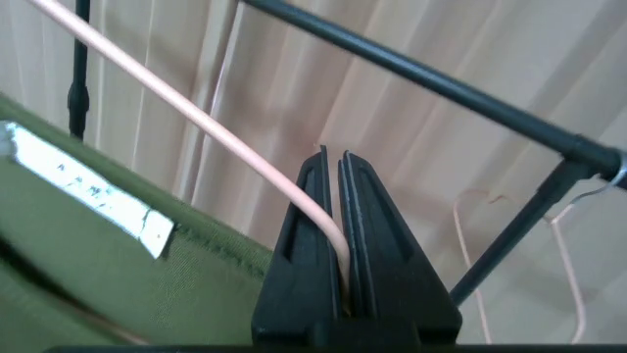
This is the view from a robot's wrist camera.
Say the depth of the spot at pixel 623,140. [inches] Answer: Roughly 19.4 in from the viewpoint.
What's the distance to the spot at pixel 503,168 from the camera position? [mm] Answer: Depth: 563 mm.
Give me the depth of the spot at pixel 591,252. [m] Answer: The depth is 0.603 m.
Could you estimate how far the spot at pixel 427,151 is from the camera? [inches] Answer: 23.0 in from the camera.
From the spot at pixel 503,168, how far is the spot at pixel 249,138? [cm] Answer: Close to 50.5 cm.
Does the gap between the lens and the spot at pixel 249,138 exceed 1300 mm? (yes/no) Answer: no
